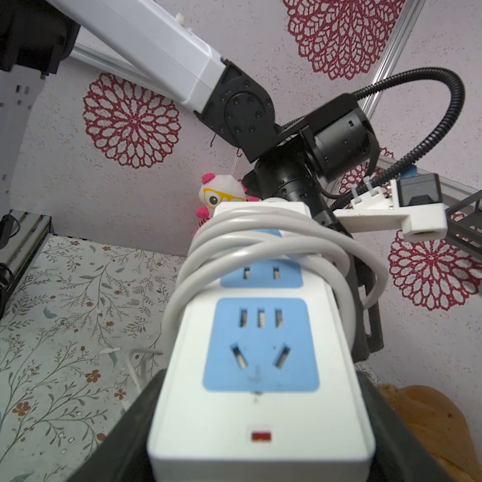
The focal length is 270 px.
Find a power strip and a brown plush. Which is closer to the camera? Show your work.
Power strip: at (262, 414), depth ≈ 6.9 cm
Brown plush: at (425, 409), depth ≈ 44.2 cm
Comparison: 6.9 < 44.2
Closer: power strip
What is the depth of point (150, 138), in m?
0.682
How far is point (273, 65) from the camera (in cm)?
71.4
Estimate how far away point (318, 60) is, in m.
0.751
